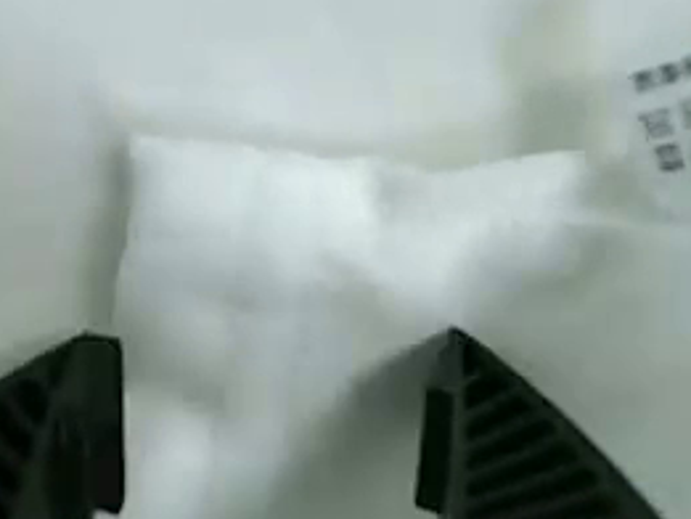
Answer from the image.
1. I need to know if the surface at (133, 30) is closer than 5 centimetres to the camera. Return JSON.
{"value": false}
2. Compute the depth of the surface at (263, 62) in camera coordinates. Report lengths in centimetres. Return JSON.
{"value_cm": 12}
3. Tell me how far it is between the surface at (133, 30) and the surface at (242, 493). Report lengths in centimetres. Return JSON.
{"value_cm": 5}
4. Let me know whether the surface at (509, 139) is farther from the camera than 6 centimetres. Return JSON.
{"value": true}
